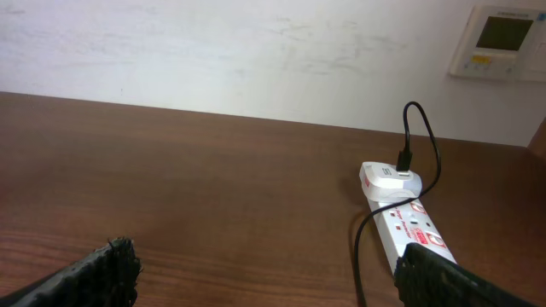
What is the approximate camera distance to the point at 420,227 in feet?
1.056

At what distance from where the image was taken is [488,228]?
0.368 metres

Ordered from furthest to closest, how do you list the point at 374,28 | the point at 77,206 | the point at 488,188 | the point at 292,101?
the point at 292,101 → the point at 374,28 → the point at 488,188 → the point at 77,206

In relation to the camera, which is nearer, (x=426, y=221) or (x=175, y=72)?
(x=426, y=221)

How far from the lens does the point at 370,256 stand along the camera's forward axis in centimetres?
31.1

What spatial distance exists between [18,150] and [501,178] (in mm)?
811

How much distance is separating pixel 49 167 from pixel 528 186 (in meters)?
0.769

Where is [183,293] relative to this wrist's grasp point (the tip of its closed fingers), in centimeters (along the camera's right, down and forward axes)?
(-8.0, 9.6, 16.0)

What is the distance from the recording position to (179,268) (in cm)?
27.7

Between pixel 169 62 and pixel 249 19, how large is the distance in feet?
0.622

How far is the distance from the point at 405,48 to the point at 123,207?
55.1cm

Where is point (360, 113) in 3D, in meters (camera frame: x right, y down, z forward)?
(0.195, -0.084, 0.601)

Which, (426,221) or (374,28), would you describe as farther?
(374,28)

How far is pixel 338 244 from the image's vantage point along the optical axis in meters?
0.322

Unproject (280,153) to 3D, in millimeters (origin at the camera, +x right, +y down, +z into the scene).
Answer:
(17, 1, 494)

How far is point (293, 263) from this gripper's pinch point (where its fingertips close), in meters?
0.217

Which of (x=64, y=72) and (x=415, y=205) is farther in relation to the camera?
(x=64, y=72)

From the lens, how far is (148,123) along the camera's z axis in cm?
55.3

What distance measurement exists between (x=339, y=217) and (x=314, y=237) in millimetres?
52

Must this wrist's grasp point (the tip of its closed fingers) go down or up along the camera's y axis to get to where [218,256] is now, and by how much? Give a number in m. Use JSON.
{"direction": "down", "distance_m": 0.076}

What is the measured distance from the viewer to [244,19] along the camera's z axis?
52.3 centimetres

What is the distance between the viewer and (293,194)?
39.5 cm

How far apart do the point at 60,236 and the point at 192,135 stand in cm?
27.1

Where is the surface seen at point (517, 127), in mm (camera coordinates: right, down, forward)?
(534, -54, 593)

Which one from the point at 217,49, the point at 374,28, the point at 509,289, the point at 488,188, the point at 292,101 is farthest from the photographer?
the point at 292,101

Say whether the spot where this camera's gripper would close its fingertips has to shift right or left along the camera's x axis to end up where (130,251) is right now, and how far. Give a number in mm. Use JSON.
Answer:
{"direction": "left", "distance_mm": 46}

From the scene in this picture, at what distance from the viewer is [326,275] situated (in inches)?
11.19
